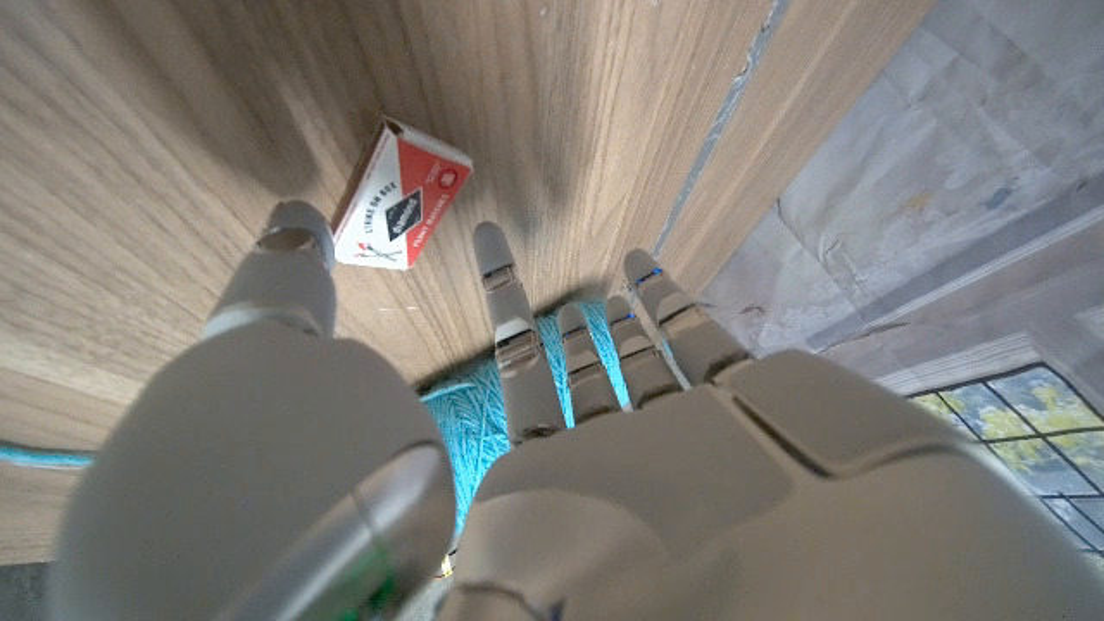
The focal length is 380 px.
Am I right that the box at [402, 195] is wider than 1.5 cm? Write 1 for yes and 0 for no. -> 1
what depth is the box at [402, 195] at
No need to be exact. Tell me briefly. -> Close to 14 cm.
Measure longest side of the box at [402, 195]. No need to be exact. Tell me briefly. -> I'd say 6 cm.
